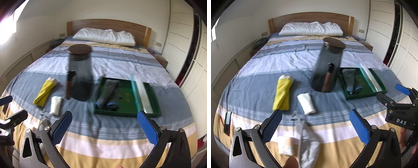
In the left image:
[INFO] camera-nearest of the green tray at (129,113) and pixel (73,40): the green tray at (129,113)
[INFO] depth margin pixel (164,96) over pixel (144,152): 23.0 centimetres
[INFO] pixel (45,109)/pixel (64,86) closer to camera: pixel (45,109)
[INFO] pixel (72,47) ↔ the green tray at (129,113) distance: 34.8 centimetres
